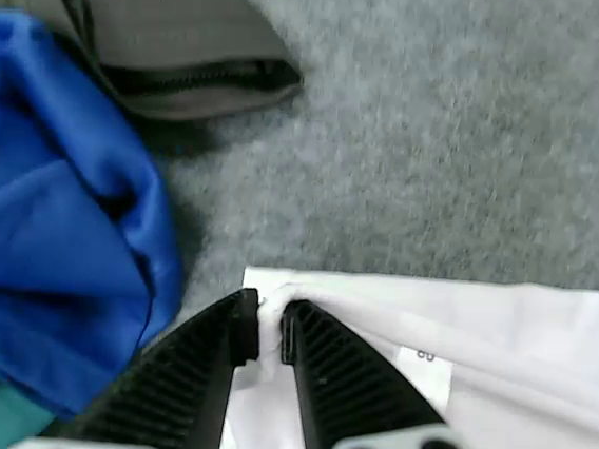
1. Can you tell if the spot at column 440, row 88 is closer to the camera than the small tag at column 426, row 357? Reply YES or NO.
NO.
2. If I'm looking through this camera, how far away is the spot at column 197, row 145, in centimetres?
Looks like 18.5 centimetres.
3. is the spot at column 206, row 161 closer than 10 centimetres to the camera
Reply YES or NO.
NO.
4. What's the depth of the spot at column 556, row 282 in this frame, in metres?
It's about 0.183 metres away.
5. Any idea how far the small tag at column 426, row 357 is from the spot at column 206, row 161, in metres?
It's about 0.106 metres.
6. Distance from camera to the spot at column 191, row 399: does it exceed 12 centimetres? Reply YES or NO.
NO.
